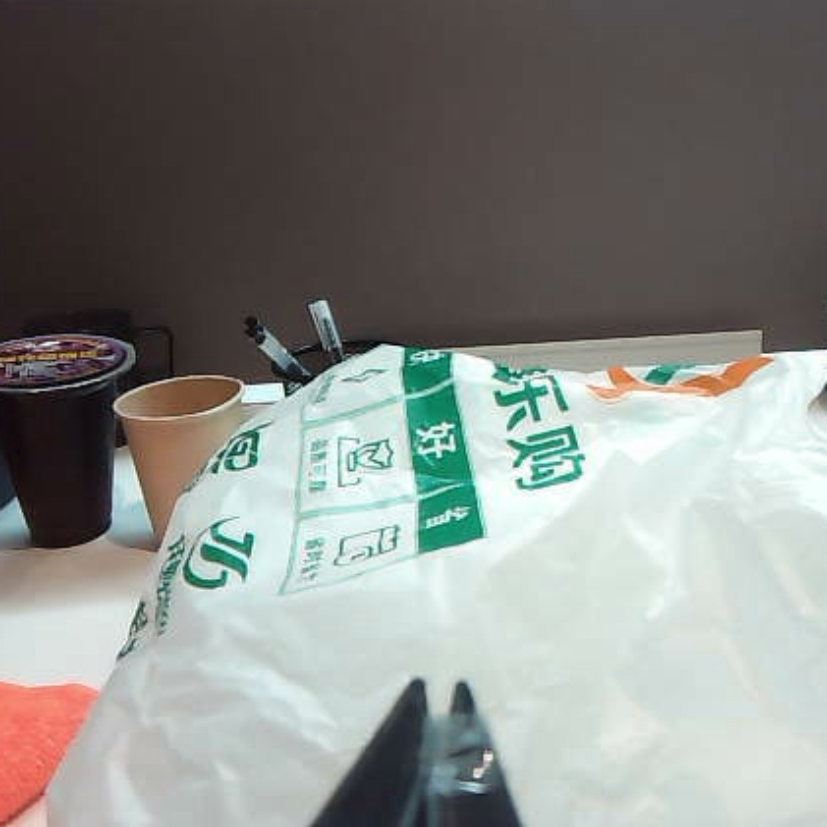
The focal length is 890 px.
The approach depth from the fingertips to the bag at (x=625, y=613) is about 13.8 cm.
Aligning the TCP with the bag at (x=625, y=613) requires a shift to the right.
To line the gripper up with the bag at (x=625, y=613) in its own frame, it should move 3.9 cm to the right and 12.3 cm down.
